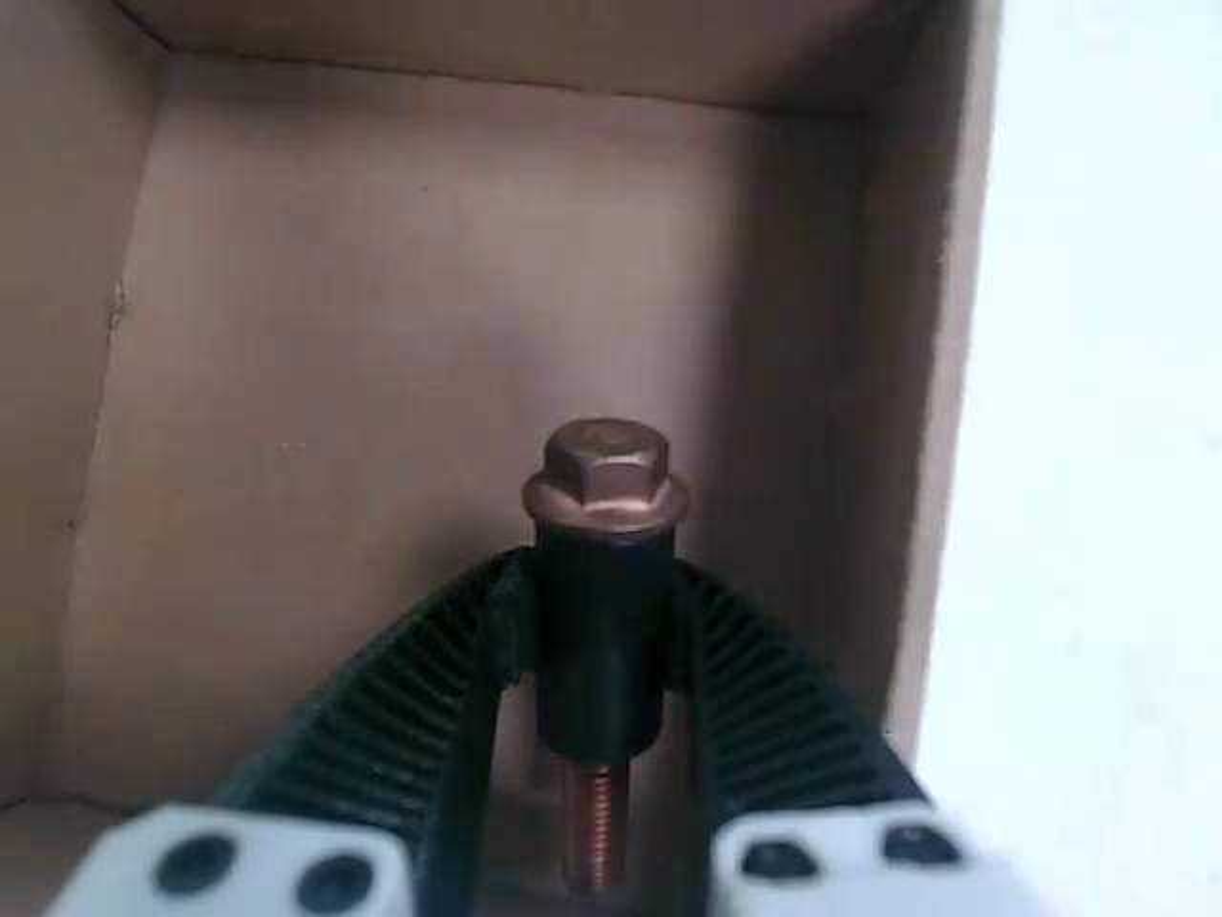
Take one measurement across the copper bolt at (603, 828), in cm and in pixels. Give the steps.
Physical size ≈ 1.0 cm
Edge pixels: (564, 828), (625, 828)
Apparent size = 625 - 564 = 61 px
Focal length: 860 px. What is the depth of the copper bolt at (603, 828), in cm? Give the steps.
Distance from the camera = focal length · physical size / apparent size = 860 · 1.0 / 61 = 14.1 cm
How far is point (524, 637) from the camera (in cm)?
12.6
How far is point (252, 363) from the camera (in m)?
0.18
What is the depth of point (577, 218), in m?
0.17
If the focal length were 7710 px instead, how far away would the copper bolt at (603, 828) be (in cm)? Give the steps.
Distance from the camera = focal length · physical size / apparent size = 7710 · 1.0 / 61 = 126.4 cm
